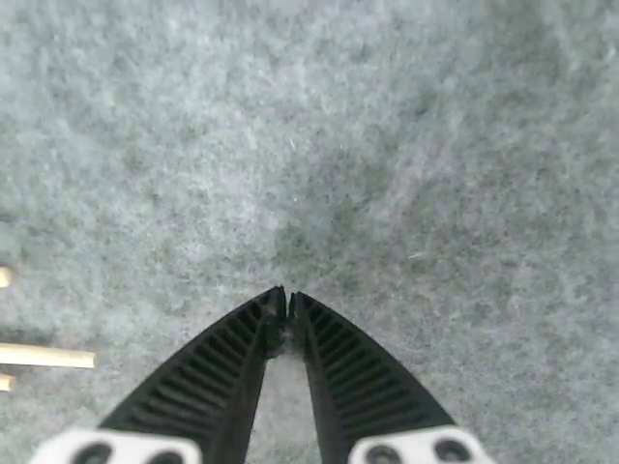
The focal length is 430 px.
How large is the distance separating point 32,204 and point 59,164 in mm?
15

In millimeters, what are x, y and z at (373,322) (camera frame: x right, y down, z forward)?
(16, 28, 133)

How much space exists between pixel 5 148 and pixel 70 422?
0.288ft

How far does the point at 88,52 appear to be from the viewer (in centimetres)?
11.4

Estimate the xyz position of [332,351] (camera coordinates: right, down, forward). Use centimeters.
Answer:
(0.3, 2.8, 10.2)

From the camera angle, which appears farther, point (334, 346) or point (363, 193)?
point (363, 193)

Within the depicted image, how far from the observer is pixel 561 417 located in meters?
0.142

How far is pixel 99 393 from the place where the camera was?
0.139 m

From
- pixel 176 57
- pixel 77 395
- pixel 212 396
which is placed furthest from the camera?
pixel 77 395

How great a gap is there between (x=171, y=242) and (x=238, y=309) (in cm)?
3.2

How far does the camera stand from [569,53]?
0.375 ft

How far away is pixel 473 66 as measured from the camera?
11.5 cm

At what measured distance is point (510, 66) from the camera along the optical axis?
115 millimetres

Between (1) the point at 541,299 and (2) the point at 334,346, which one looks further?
(1) the point at 541,299

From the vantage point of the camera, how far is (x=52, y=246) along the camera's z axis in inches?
5.00

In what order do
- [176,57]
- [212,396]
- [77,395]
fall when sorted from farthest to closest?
[77,395] > [176,57] > [212,396]

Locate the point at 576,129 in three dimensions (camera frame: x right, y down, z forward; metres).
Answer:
(0.070, -0.028, 0.119)

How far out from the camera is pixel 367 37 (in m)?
0.114

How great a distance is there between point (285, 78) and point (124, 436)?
0.090 metres

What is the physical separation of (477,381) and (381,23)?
110mm

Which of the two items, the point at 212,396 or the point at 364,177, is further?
the point at 364,177

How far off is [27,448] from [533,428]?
0.549ft

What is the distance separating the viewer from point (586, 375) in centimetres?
13.8
